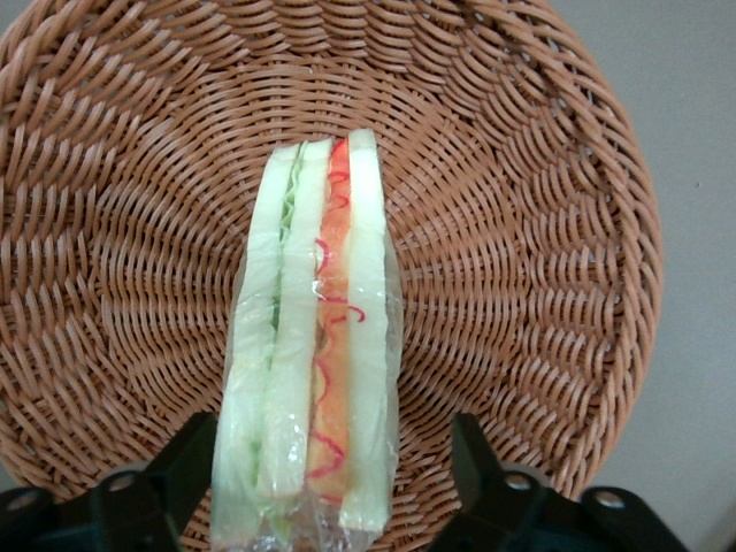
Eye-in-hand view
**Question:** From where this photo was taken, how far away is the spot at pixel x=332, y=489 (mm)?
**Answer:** About 117 millimeters.

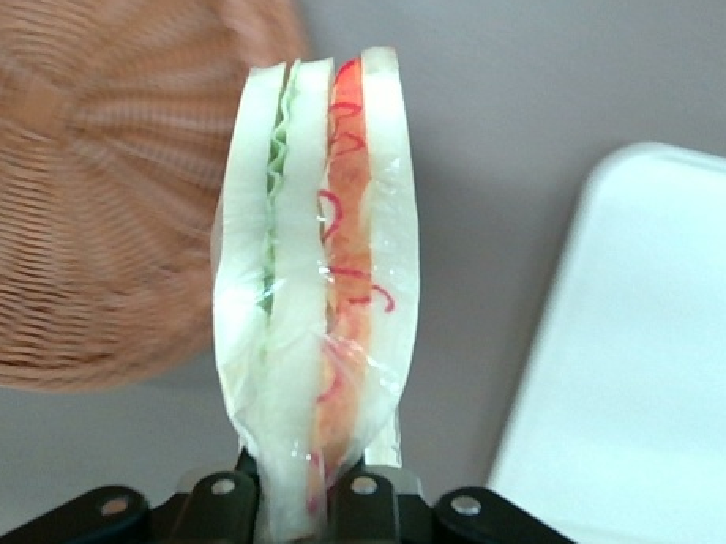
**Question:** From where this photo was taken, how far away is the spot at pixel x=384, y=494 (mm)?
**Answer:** About 116 millimeters.

